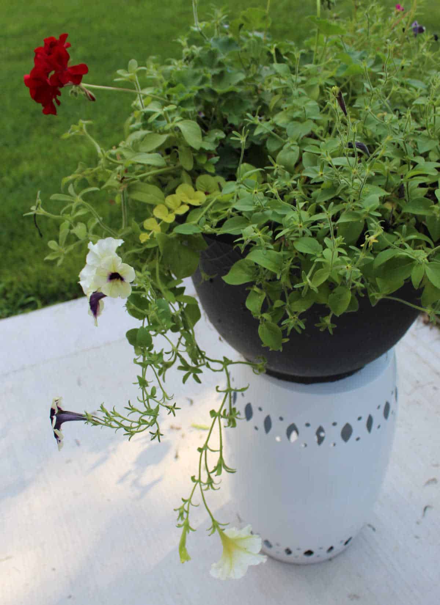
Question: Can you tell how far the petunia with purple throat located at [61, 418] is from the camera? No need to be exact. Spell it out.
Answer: one hundred seventeen centimetres

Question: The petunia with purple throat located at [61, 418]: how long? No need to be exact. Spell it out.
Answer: seven centimetres

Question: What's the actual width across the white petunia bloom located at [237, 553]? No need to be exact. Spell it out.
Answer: seven centimetres

